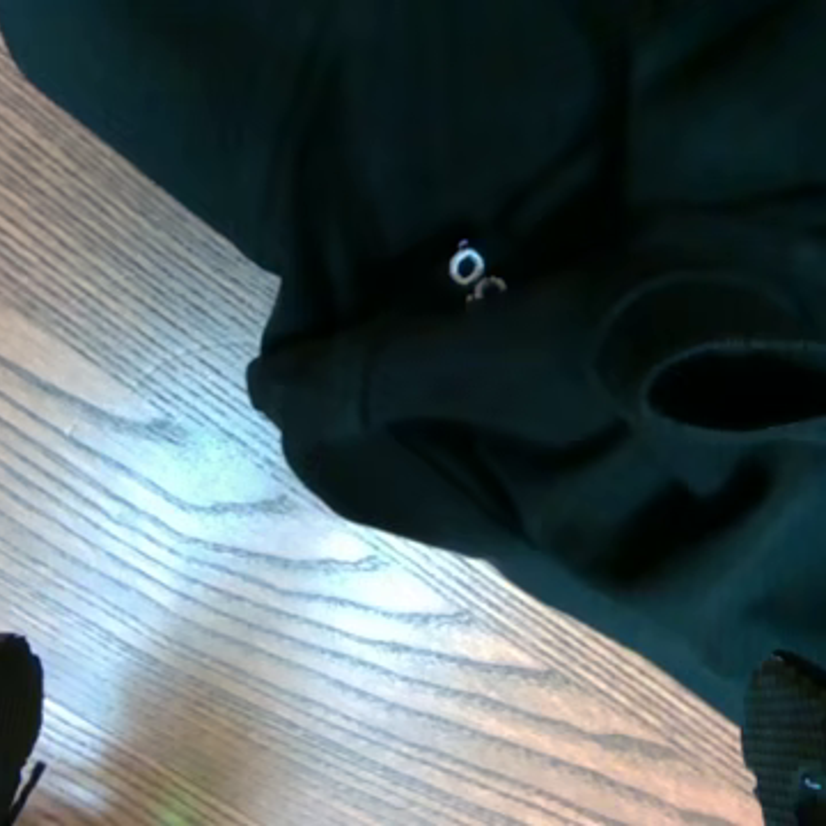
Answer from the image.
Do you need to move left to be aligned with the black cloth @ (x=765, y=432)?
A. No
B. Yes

A. No

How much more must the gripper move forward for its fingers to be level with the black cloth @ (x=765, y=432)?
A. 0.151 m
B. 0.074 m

B. 0.074 m

